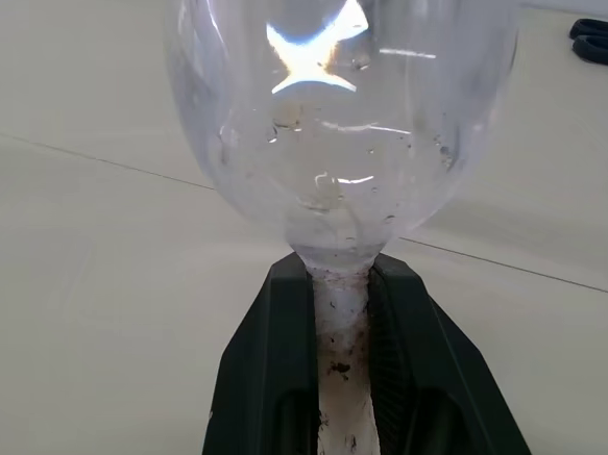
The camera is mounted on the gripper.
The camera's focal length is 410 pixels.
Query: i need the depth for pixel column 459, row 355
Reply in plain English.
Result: Around 66 millimeters.
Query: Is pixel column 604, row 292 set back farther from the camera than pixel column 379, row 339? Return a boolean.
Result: true
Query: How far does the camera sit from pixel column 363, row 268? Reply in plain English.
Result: It's 80 millimeters away.
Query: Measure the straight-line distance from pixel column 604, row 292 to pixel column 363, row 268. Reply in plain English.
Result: It's about 172 millimeters.
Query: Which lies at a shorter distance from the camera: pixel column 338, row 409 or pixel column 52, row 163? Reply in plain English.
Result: Pixel column 338, row 409, I think.
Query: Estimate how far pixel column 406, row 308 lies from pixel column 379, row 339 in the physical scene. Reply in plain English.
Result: They're about 8 millimeters apart.
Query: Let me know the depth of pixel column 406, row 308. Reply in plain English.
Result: It's about 70 millimeters away.
